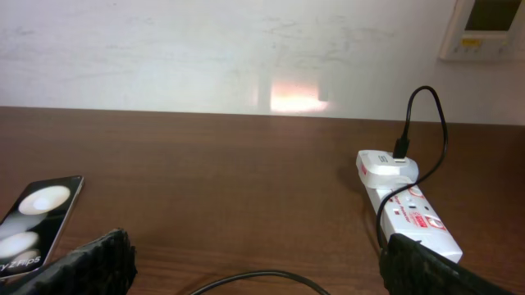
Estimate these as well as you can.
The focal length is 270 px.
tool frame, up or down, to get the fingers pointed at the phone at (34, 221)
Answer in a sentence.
To aim directly at the phone at (34, 221), the end effector must shift, in its own frame, down.
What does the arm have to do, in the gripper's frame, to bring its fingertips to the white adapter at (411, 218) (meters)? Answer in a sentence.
In the end effector's own frame, reaching the white adapter at (411, 218) takes a move of 0.174 meters right, 0.132 meters down and 0.174 meters forward.
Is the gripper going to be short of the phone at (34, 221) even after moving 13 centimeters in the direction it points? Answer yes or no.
Yes
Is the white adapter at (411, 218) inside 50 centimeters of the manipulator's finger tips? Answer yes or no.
Yes
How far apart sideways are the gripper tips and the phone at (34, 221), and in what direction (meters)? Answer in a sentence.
Relative to the jaws, the side-to-side position of the phone at (34, 221) is 0.276 meters left.
